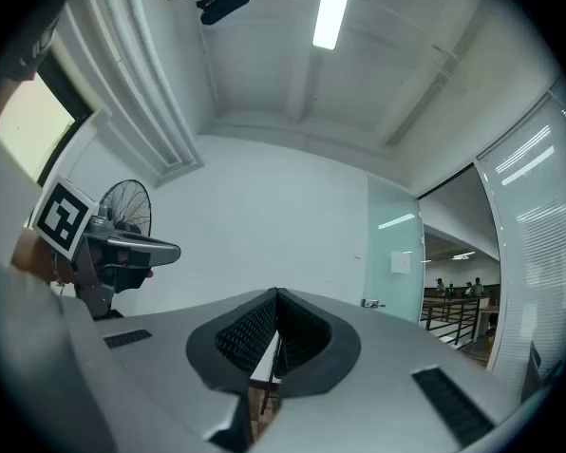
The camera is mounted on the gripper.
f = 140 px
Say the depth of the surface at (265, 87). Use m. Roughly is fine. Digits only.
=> 1.52
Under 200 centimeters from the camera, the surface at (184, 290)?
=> Yes.
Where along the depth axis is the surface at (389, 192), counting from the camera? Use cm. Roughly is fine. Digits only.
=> 145
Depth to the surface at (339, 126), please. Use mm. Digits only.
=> 1948
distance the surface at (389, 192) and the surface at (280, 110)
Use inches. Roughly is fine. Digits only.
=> 78
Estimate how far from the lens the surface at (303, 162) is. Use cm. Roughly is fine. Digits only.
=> 156
